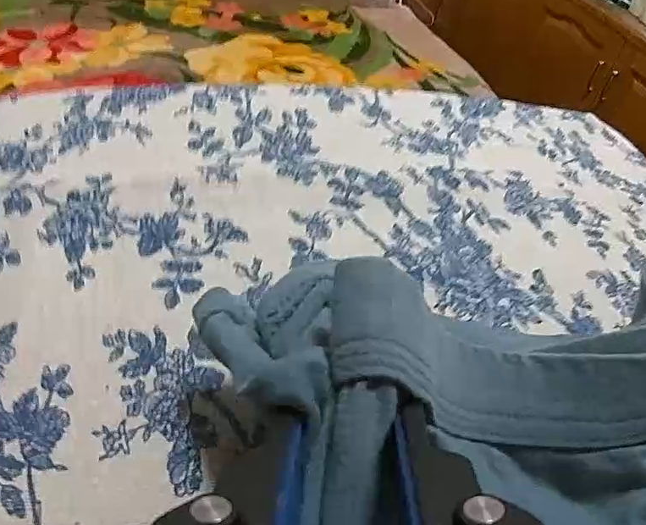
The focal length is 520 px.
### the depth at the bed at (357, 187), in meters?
~0.249 m

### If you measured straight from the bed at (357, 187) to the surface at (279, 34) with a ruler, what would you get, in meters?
~0.919 m

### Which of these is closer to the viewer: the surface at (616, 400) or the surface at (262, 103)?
the surface at (616, 400)

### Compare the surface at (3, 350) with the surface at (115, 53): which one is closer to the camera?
the surface at (3, 350)

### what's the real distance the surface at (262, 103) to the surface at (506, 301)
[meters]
~0.170 m

